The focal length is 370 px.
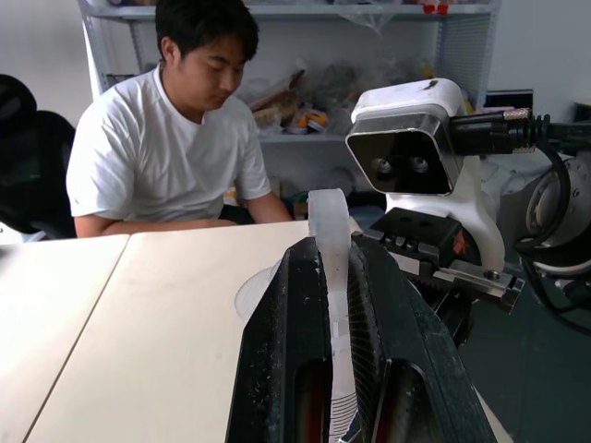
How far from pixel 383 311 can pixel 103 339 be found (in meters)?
0.401

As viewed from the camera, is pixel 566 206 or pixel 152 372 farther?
pixel 152 372

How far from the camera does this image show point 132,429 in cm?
29.1

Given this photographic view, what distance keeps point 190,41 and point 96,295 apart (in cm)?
52.0

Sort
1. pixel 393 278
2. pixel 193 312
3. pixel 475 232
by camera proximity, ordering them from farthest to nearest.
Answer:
pixel 193 312 > pixel 475 232 > pixel 393 278

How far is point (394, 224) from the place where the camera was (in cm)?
16.4

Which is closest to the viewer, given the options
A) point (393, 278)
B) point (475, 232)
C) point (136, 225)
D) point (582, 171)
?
point (393, 278)

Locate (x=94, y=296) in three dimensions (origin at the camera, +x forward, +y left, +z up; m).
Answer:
(0.449, 0.252, -0.090)

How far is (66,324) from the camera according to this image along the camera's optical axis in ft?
1.321

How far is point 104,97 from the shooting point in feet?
2.519

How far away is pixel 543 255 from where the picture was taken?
0.851 feet

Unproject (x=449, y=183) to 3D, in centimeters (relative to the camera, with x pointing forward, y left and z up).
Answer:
(15.0, -6.3, 1.7)

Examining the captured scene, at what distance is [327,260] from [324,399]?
0.138 feet

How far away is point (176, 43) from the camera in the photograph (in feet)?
2.367

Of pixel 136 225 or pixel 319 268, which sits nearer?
pixel 319 268

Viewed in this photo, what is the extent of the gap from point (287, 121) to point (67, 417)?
137.2 centimetres

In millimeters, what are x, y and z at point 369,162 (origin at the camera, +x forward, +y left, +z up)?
(161, -33, 28)

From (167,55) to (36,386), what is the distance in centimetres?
65.8

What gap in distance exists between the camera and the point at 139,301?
441 millimetres

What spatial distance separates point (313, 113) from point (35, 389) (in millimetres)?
1377

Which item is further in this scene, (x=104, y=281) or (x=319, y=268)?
(x=104, y=281)

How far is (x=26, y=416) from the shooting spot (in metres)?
0.301

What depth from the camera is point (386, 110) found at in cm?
14.8
